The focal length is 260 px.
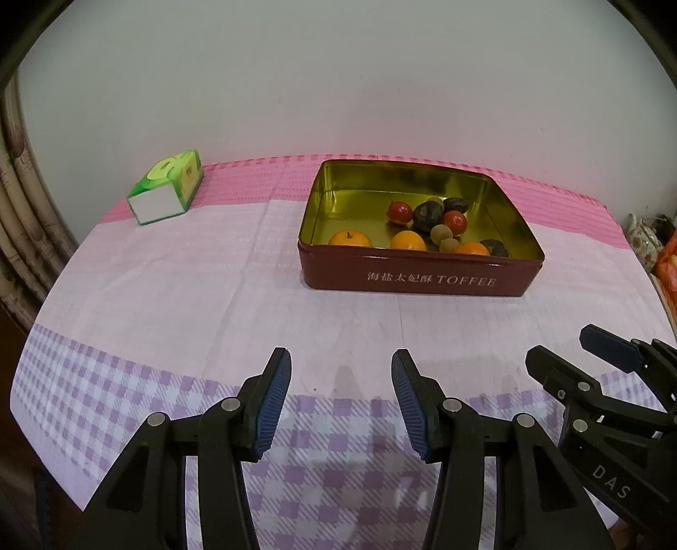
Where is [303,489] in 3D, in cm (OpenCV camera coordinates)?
(-2.3, 13.1, 12.8)

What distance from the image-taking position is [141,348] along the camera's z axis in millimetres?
192

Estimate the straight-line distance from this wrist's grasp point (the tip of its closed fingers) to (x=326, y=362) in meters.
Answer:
0.06

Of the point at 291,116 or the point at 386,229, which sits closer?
the point at 386,229

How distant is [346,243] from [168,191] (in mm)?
286

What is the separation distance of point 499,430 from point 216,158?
1.857 feet

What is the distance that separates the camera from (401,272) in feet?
0.69

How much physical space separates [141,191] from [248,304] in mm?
274

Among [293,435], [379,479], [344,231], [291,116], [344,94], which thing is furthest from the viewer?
[291,116]

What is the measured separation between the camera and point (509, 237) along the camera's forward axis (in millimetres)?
260

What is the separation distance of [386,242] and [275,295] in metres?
0.13

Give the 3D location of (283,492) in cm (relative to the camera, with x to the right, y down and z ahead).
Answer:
(-3.6, 13.4, 12.6)

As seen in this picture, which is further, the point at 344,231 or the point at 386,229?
the point at 386,229

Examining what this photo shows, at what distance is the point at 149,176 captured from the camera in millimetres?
305

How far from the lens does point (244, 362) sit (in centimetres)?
18.9

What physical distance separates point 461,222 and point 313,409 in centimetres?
24.1

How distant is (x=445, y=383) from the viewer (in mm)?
175

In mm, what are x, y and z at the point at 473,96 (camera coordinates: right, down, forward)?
(228, -323, 311)

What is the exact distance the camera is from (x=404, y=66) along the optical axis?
29.5 centimetres

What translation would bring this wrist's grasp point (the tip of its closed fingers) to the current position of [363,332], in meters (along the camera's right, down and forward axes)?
(0.020, 0.003, 0.076)

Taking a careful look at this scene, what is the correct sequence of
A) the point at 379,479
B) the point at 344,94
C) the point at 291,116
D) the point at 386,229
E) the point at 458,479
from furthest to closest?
the point at 291,116, the point at 344,94, the point at 386,229, the point at 379,479, the point at 458,479

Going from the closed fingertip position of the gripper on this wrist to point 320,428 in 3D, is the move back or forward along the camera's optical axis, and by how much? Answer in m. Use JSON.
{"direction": "forward", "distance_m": 0.026}

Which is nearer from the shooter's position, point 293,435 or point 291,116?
point 293,435

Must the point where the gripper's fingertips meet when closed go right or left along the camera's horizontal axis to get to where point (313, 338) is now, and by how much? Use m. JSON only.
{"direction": "left", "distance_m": 0.020}

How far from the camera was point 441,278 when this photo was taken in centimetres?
21.1

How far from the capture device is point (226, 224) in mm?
308

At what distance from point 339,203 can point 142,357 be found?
29.1 cm
